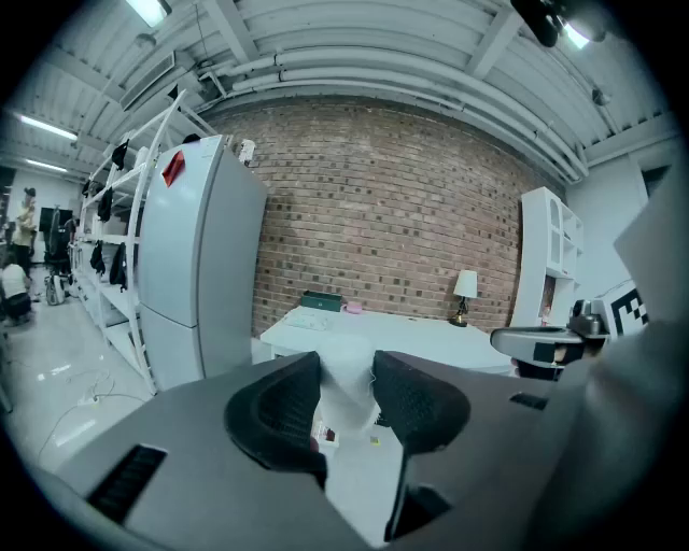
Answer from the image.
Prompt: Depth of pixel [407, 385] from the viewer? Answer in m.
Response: 0.063

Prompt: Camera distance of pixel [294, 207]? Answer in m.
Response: 1.129

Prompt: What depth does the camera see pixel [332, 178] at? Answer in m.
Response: 1.110

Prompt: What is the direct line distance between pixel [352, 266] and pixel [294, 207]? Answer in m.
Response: 0.617

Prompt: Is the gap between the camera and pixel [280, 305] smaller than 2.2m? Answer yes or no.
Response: yes

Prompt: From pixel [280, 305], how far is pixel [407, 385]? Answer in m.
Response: 1.249

